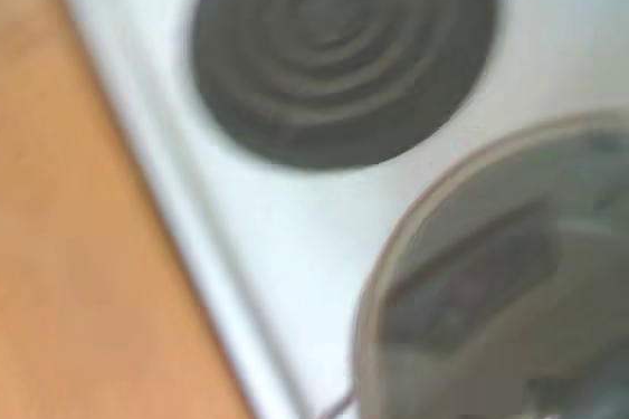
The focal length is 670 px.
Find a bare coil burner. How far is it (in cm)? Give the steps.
Location: (343, 50)
Opposite edges: (191, 59), (485, 59)
Size in the image = 485 - 191 = 294 px
True size ≈ 18.8 cm
Depth = focal length × true size / size in the image = 670 × 18.8 / 294 = 42.8 cm
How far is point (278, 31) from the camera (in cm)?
44.1
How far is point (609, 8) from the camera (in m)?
0.411
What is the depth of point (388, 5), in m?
0.432
